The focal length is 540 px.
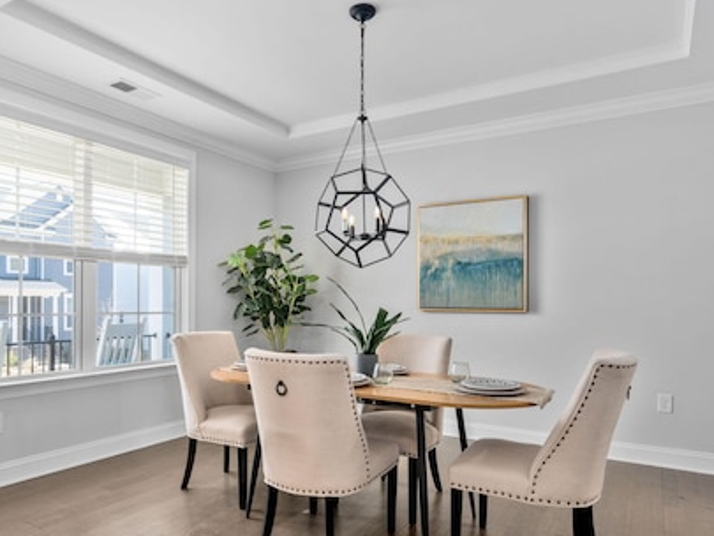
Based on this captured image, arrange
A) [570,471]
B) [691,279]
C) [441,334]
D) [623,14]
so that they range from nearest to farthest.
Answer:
1. [570,471]
2. [623,14]
3. [691,279]
4. [441,334]

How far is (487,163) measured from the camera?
4437 millimetres

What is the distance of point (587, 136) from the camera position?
407cm

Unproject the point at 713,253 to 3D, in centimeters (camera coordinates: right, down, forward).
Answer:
(233, -9, 365)

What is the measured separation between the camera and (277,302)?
4.76 meters

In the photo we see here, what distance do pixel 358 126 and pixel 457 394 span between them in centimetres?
274

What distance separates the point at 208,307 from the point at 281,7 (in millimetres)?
2618

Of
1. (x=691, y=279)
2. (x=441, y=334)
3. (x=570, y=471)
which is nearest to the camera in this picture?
(x=570, y=471)

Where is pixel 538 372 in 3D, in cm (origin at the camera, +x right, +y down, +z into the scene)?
(138, 81, 412)

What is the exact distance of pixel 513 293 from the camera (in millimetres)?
4192

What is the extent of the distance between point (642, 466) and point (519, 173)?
2.29 meters

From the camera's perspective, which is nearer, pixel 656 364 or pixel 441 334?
pixel 656 364

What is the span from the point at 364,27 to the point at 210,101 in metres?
1.38

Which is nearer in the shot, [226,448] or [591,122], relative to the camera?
[226,448]

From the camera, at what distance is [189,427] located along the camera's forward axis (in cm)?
302

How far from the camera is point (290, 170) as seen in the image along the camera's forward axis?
17.8ft

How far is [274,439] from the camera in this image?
220 centimetres

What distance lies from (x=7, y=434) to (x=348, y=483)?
2.34 meters

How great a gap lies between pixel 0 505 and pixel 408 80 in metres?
3.58

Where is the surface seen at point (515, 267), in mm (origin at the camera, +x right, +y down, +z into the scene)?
(1212, 4, 4204)

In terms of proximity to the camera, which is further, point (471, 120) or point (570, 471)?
point (471, 120)

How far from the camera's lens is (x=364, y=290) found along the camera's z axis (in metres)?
4.94

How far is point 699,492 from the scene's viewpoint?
10.5ft
